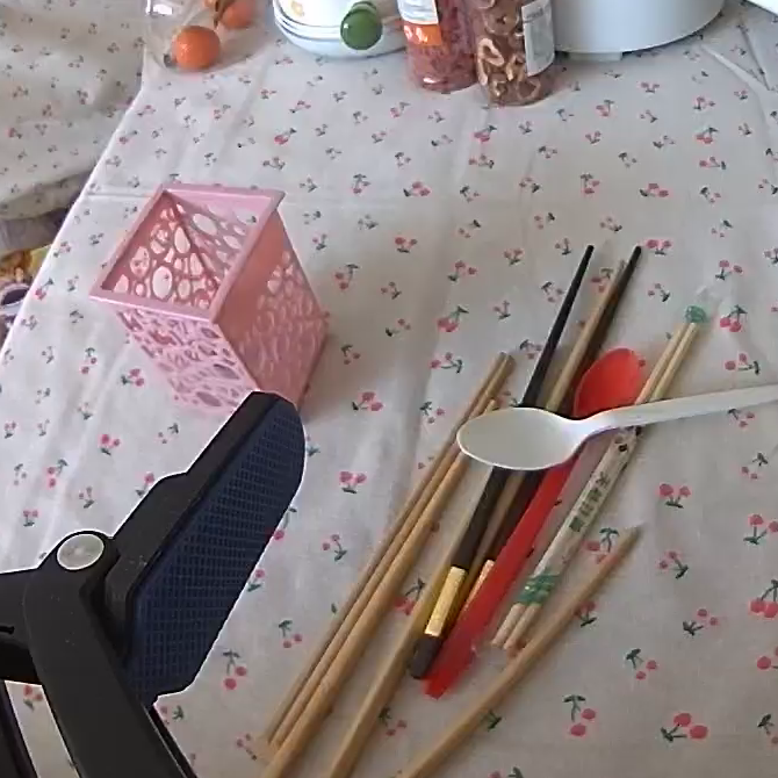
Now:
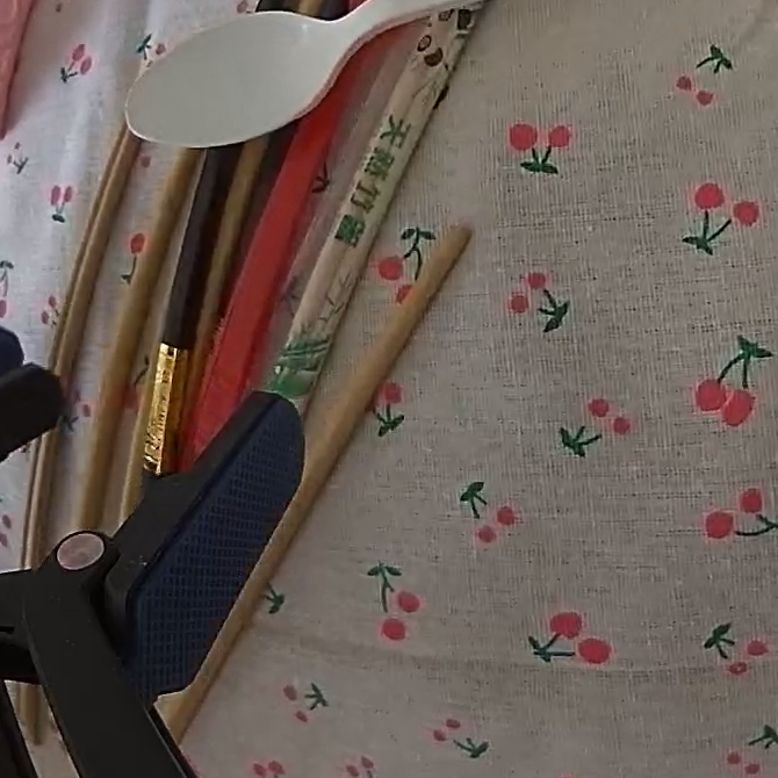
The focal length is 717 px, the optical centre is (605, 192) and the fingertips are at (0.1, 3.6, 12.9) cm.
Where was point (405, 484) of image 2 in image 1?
[594, 652]
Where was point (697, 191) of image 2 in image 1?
[751, 517]
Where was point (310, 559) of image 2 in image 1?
[525, 695]
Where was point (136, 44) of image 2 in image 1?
[419, 405]
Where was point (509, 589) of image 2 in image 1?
[651, 703]
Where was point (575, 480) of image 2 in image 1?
[689, 647]
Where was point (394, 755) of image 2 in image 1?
out of view
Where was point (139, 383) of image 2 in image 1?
[432, 586]
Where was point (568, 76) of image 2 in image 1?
[689, 463]
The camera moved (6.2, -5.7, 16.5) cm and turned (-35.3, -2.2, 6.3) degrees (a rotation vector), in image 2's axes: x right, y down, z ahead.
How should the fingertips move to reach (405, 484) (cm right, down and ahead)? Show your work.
Same point in image 1: (594, 652)
Lens distortion: too large to triangulate
Depth: about 14.6 cm
Right of the camera: about -4.4 cm
Down from the camera: about 6.5 cm
From the fingertips = (right, down, depth) - fingertips = (-4.4, 6.5, 14.6) - (0.1, 3.6, 12.9) = (-4.5, 2.9, 1.7) cm
Would closing now pinch that exact spot? no
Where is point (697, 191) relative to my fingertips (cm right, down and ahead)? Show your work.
Same point in image 1: (751, 517)
Lens distortion: too large to triangulate
Depth: about 15.3 cm
Right of the camera = (x - centre x) * depth / focal length = (697 - 605) * 15.3 / 717 = 2.0 cm
Down from the camera = (y - centre y) * depth / focal length = (191 - 192) * 15.3 / 717 = 0.0 cm
From the fingertips = (right, down, depth) - fingertips = (2.0, 0.0, 15.3) - (0.1, 3.6, 12.9) = (1.9, -3.6, 2.4) cm
Would closing now pinch that exact spot? no
